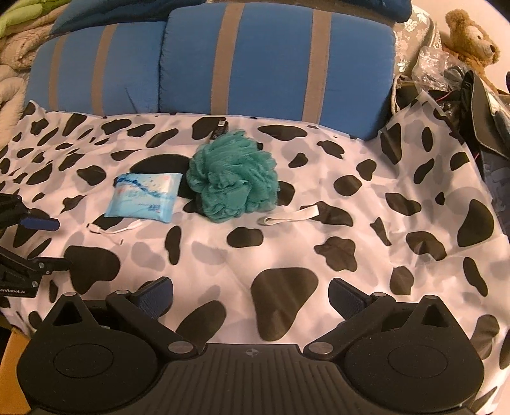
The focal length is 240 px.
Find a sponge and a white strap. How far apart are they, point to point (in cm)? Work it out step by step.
Sponge: pixel (233, 179), depth ≈ 29.2 cm
White strap: pixel (289, 217), depth ≈ 33.9 cm
Difference in the image plane ≈ 9.0 cm
Depth difference = 33.9 - 29.2 = 4.7 cm
Total distance = √(difference in the image plane² + depth difference²) = √(9.0² + 4.7²) = 10.2 cm
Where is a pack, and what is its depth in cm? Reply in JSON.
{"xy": [143, 198], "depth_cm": 33.7}
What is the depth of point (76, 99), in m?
0.52
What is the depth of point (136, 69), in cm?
50.4
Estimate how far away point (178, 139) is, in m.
0.50
